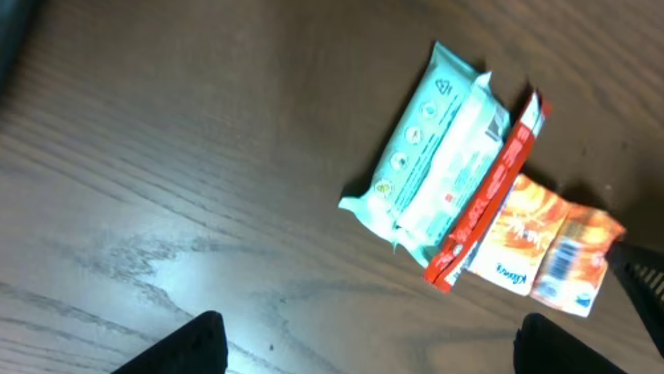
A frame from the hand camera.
Where along the depth axis is the point at (251,100), counting from the camera (centimeters)? Number only.

26.9

depth from camera for the point at (33,97)
(in centimeters) Number only.

25.1

What is the depth value of the point at (256,203) (centimeters)? Number only.

28.0

Estimate depth: the point at (481,133). (in centimeters) Number only.

27.1

the camera and the point at (23,238) less than 20 centimeters apart?

No.

How far apart, point to point, are the point at (23,238) and the point at (481,133) (centimeters)? Number only.

28.2

